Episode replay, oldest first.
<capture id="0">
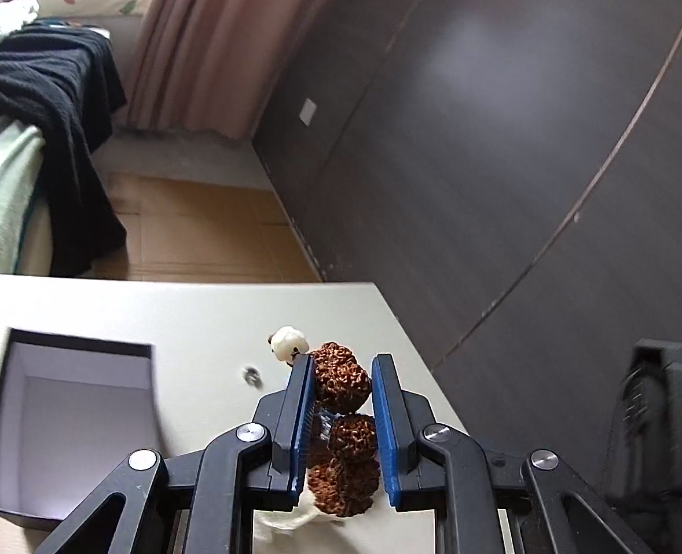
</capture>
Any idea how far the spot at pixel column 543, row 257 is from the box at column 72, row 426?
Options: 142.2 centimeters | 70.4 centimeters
70.4 centimeters
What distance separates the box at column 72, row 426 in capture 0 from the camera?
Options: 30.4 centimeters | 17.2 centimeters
17.2 centimeters
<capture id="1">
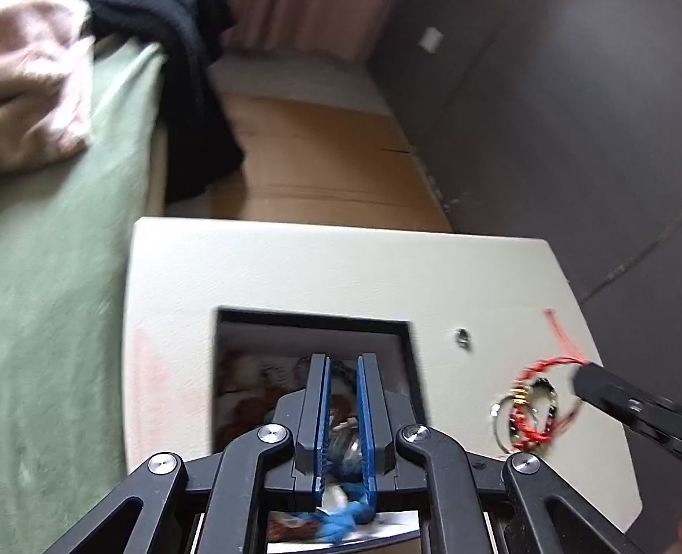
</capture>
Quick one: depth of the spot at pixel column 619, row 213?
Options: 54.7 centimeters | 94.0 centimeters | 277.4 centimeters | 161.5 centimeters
54.7 centimeters
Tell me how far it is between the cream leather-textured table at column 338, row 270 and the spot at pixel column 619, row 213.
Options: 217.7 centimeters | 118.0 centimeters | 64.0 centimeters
64.0 centimeters
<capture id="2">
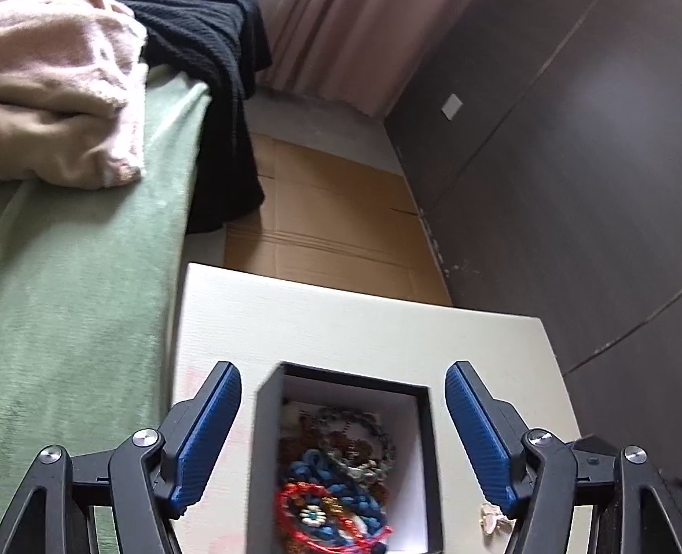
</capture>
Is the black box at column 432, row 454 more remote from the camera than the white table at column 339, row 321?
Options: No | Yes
No
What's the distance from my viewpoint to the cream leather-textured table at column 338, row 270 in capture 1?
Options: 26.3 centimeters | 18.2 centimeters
26.3 centimeters
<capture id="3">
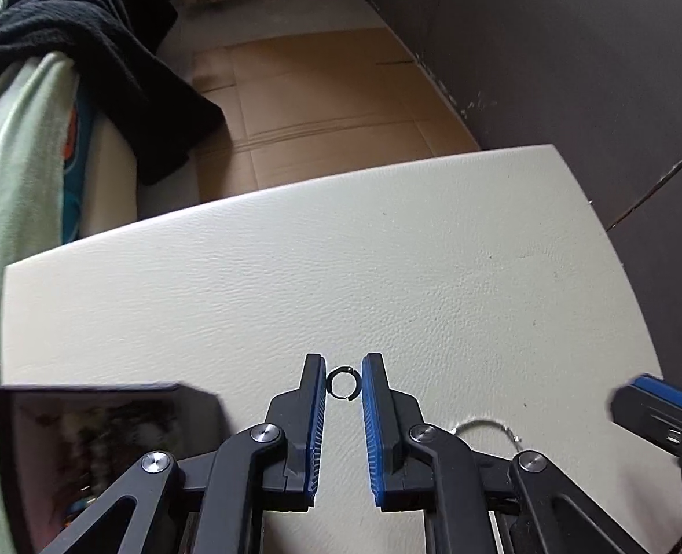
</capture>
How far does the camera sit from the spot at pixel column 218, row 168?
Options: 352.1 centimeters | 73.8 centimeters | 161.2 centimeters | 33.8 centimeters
73.8 centimeters
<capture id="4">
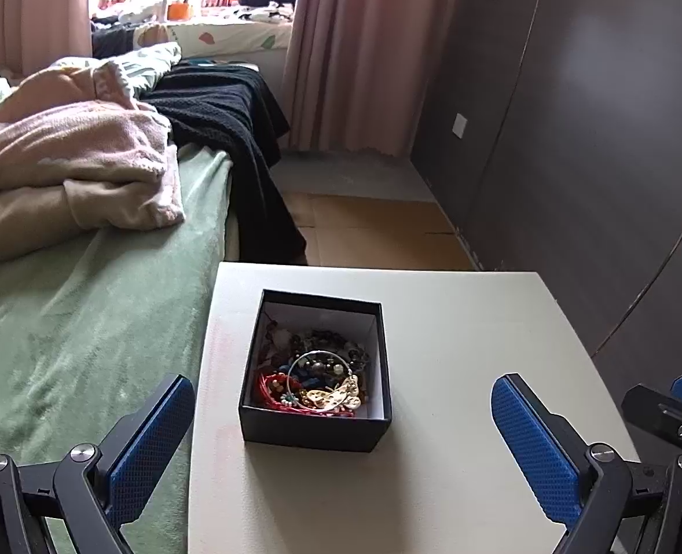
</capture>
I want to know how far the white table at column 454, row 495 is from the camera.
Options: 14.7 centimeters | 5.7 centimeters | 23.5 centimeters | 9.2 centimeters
23.5 centimeters
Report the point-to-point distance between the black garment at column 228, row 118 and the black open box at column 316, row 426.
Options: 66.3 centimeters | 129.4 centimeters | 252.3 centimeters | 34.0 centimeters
66.3 centimeters
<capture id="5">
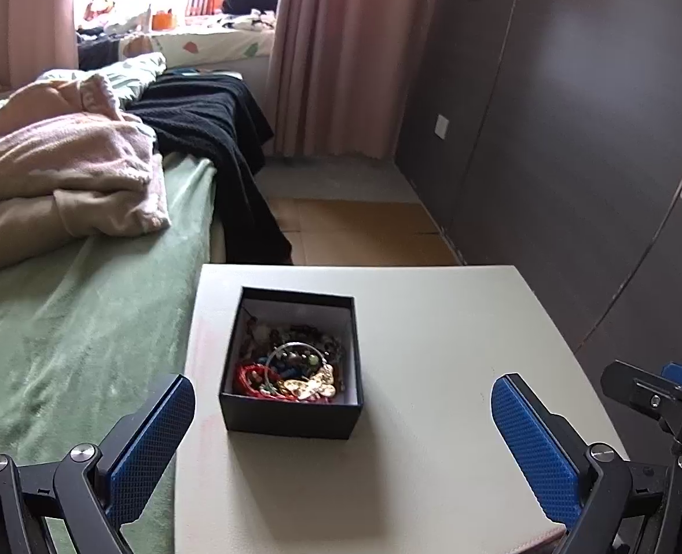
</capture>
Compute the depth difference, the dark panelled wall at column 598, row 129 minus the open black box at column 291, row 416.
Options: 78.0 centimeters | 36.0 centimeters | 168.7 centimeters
36.0 centimeters
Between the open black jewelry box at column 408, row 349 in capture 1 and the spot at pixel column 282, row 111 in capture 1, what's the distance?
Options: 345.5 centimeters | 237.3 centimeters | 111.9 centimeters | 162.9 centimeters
111.9 centimeters
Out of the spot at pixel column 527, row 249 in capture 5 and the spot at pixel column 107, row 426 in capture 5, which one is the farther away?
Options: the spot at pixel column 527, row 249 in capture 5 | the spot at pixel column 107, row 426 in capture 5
the spot at pixel column 527, row 249 in capture 5
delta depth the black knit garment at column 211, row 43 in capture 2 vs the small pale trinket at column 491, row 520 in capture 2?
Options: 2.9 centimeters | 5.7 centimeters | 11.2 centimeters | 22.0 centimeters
22.0 centimeters
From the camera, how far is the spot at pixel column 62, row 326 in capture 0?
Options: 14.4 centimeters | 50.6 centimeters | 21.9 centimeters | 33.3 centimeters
21.9 centimeters
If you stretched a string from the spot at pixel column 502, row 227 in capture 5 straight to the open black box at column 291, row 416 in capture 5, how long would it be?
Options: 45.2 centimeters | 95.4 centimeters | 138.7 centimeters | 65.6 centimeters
95.4 centimeters
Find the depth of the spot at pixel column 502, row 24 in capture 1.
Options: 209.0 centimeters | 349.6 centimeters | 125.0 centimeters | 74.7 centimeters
74.7 centimeters
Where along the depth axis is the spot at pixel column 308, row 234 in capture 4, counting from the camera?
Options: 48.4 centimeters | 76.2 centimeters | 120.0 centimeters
120.0 centimeters
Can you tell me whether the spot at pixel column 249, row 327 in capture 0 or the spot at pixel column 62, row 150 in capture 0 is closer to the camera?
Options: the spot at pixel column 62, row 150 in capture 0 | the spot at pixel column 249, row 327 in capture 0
the spot at pixel column 249, row 327 in capture 0
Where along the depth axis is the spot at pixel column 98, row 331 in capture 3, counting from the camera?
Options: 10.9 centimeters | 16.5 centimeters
16.5 centimeters
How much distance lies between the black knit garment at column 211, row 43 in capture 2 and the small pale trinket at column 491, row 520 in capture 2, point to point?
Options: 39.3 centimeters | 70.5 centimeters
70.5 centimeters
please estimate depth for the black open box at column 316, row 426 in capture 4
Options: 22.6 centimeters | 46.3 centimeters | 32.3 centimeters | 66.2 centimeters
22.6 centimeters
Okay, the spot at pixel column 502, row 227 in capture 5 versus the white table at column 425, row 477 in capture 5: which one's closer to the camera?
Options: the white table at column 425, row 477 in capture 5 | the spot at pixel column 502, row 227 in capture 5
the white table at column 425, row 477 in capture 5
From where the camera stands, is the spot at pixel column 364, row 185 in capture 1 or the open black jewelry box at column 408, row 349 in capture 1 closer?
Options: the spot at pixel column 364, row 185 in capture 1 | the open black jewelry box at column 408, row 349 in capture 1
the open black jewelry box at column 408, row 349 in capture 1
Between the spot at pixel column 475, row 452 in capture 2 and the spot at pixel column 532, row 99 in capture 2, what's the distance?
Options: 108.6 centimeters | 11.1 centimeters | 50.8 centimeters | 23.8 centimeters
108.6 centimeters
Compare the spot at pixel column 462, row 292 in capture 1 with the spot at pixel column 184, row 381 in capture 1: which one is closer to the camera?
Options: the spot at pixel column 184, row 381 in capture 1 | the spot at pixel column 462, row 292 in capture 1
the spot at pixel column 184, row 381 in capture 1
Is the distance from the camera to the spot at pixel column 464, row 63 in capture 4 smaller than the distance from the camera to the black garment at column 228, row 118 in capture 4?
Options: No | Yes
No
